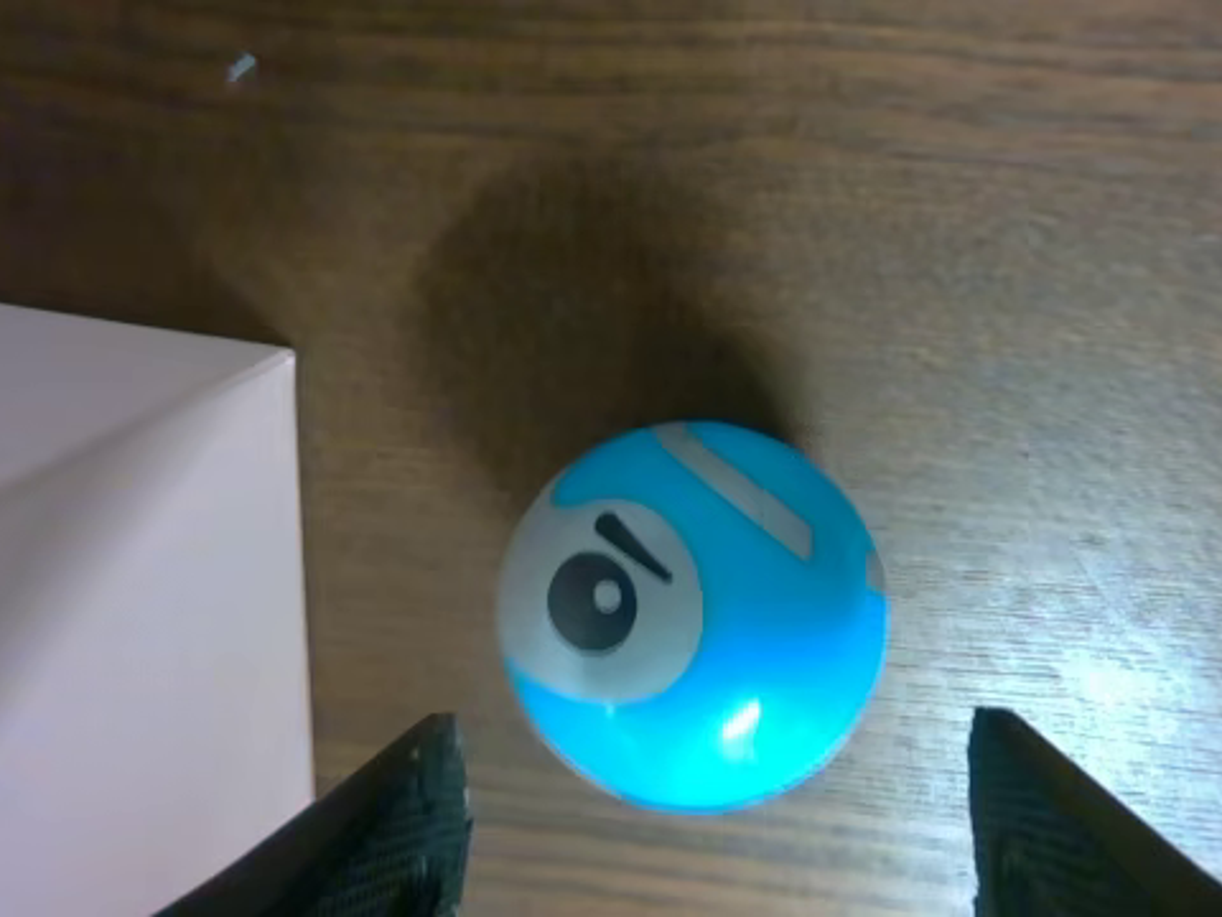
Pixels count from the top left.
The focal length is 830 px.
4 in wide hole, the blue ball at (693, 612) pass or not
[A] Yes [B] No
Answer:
A
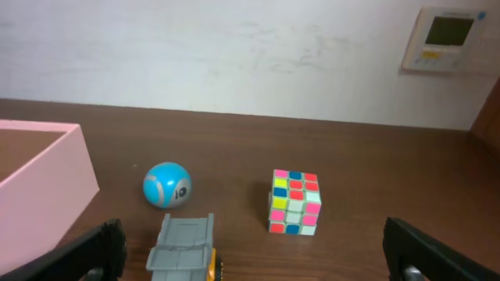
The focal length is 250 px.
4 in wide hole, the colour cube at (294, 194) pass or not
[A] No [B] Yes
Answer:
B
